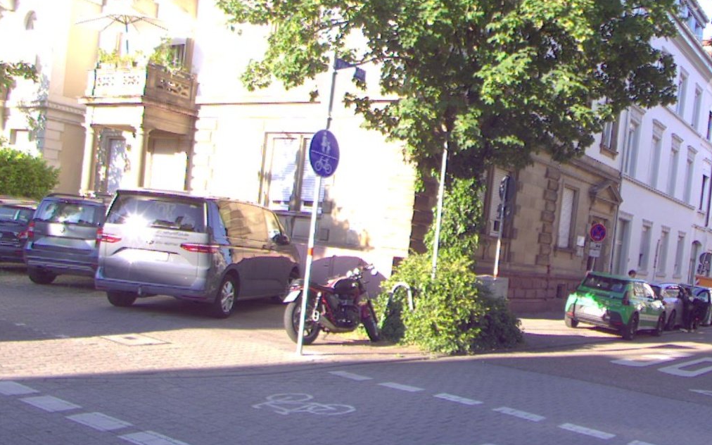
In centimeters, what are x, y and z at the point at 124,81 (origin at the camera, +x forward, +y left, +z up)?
(2238, 671, 397)

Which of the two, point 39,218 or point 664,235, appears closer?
point 39,218

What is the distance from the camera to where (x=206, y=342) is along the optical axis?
365 inches

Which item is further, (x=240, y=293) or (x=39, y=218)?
(x=39, y=218)

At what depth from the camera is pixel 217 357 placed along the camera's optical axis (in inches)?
331

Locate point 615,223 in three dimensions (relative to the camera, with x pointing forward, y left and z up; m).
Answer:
(24.95, -9.74, 0.00)

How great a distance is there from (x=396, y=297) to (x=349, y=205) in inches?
201

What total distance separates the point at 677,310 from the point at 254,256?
14613 millimetres

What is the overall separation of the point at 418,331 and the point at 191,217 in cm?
477

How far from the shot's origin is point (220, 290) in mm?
11263

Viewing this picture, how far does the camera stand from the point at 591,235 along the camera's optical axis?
22.6 meters

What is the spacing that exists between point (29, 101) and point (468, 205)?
64.7ft

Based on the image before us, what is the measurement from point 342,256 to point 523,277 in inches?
253

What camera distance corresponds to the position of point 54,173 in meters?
21.5

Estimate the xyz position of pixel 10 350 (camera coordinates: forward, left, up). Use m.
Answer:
(7.95, 3.57, -1.31)

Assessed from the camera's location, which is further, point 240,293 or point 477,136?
point 240,293

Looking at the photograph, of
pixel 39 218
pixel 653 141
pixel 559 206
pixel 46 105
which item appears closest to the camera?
pixel 39 218

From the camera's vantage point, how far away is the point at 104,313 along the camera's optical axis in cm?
1107

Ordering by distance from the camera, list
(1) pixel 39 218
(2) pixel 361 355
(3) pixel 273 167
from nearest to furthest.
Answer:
(2) pixel 361 355, (1) pixel 39 218, (3) pixel 273 167

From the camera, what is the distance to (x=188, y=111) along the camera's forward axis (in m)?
22.6

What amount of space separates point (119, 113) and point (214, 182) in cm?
474

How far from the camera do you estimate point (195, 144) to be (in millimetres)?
22836

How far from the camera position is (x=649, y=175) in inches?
1104
